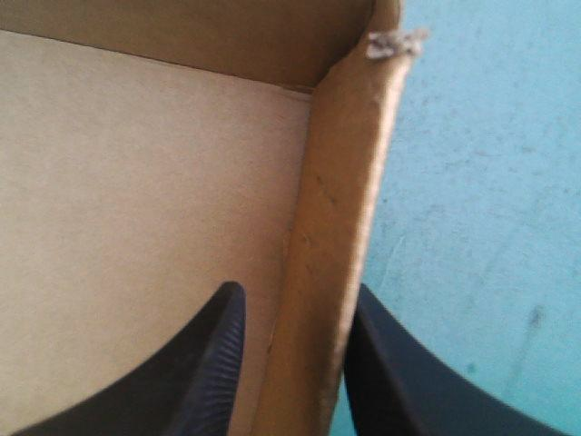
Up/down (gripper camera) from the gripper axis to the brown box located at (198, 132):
up
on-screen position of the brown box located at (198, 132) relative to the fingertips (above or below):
above
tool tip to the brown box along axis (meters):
0.072
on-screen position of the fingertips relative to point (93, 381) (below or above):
above
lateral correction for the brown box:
left
